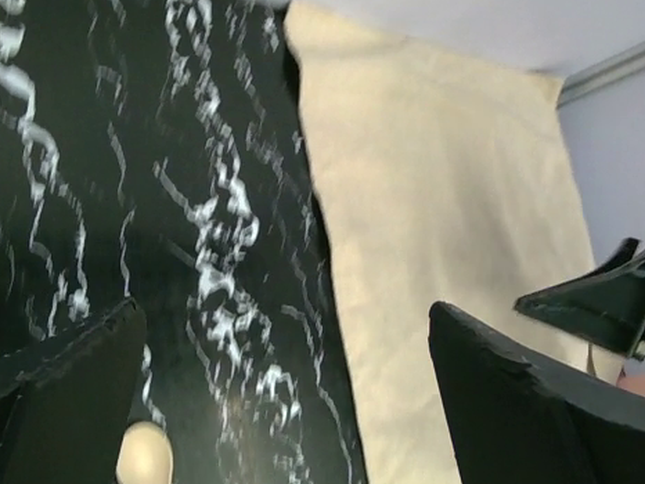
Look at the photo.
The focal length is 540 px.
Input: Point (220, 136) — depth? Answer in a sentence.
Output: The camera's distance to point (220, 136) comes out to 40.7 cm.
Input: What's the depth to point (498, 322)? Answer in a sentence.
Output: Measured from the camera, point (498, 322) is 58.0 cm away.
Input: Assess if point (241, 40) is at a larger distance from the camera than point (175, 162).
Output: yes
Input: Depth check: which is nearer the camera, point (295, 346) or point (442, 42)? Answer in a sentence.
Output: Comparing point (295, 346) and point (442, 42), the smaller distance from the camera belongs to point (295, 346).
Input: How far is point (3, 244) from where the picture was taken? Answer in a sentence.
Output: Point (3, 244) has a depth from the camera of 29.2 cm.
Input: What is the distance between point (442, 42) and point (220, 136), measured point to point? Answer in a sentence.
Output: The distance from point (442, 42) to point (220, 136) is 34.2 cm.
